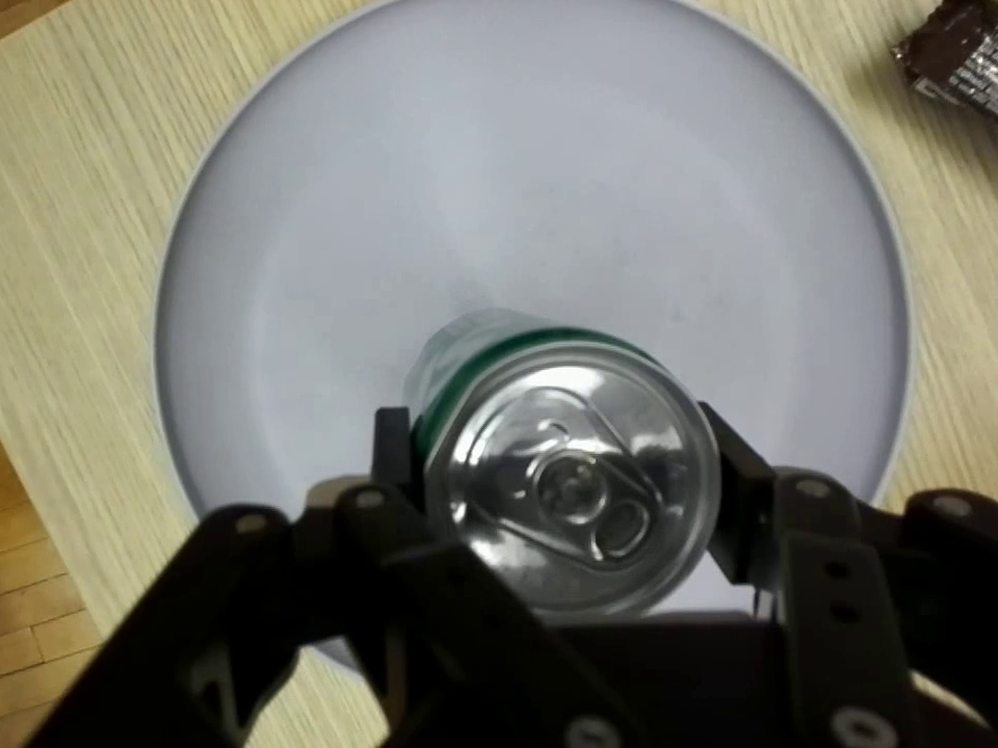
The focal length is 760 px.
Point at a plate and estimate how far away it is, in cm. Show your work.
Pixel: (562, 155)
Edges: (167, 261), (893, 244)
Size in the image = √((893 − 167)² + (261 − 244)²) = 726 px
Real size ≈ 25.5 cm
Distance from the camera = focal length × real size / size in the image = 760 × 25.5 / 726 = 26.7 cm
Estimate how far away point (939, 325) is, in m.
0.267
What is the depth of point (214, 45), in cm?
28.5
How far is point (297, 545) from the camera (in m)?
0.120
